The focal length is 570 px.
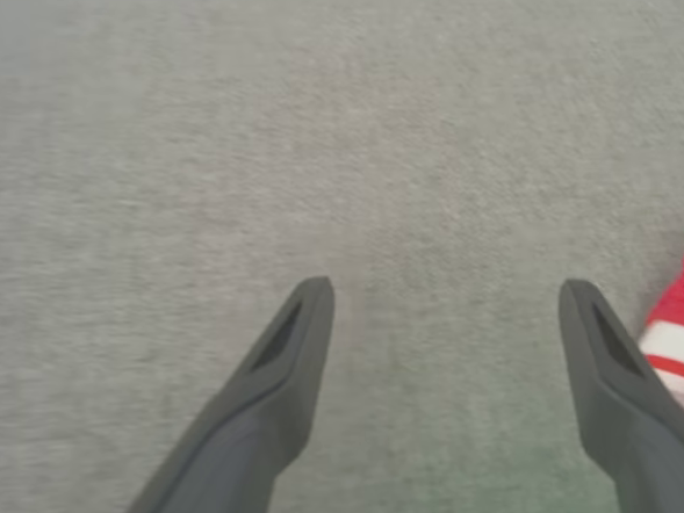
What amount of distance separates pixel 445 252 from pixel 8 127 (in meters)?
0.151

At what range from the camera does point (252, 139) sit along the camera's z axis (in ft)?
0.638

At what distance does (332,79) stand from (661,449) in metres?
0.172

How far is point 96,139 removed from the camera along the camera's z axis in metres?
0.198

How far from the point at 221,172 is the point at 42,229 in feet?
0.171

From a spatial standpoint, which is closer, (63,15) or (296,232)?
(296,232)

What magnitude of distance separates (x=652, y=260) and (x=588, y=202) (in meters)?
0.027

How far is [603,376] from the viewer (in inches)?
3.13

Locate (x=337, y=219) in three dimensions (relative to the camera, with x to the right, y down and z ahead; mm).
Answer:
(-1, -11, 175)

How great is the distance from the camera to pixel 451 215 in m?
0.174

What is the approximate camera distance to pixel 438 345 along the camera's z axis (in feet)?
0.503

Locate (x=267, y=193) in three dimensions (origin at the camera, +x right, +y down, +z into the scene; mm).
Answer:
(-23, -20, 182)

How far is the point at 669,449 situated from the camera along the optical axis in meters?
0.068

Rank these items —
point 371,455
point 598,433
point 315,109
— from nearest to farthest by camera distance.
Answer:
point 598,433 < point 371,455 < point 315,109

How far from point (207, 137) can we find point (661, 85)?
0.170 metres

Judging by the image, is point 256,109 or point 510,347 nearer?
point 510,347

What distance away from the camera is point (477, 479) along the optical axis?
13.7cm

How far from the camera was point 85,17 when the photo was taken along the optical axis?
9.36 inches

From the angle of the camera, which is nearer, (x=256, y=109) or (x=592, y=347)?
(x=592, y=347)

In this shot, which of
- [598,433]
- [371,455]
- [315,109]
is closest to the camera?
[598,433]

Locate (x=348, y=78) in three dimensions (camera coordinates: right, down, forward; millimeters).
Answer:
(2, -66, 208)

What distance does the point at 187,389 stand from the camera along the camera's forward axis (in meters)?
0.153

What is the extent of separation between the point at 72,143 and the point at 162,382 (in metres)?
0.092
